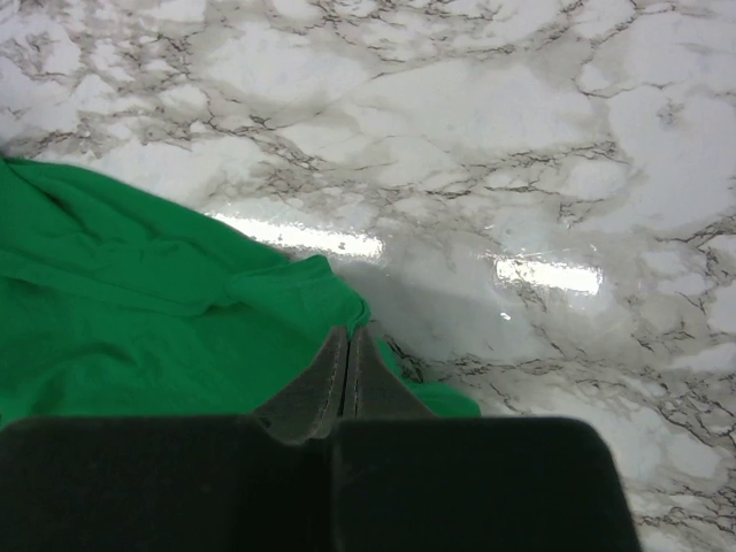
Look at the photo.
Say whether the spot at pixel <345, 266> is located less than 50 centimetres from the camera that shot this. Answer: Yep
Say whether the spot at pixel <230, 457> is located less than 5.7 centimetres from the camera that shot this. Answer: Yep
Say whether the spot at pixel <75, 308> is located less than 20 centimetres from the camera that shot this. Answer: Nope
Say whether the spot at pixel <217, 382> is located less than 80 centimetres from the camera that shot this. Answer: Yep
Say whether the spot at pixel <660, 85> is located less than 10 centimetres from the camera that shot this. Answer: Nope
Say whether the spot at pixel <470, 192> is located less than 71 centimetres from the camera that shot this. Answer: Yep
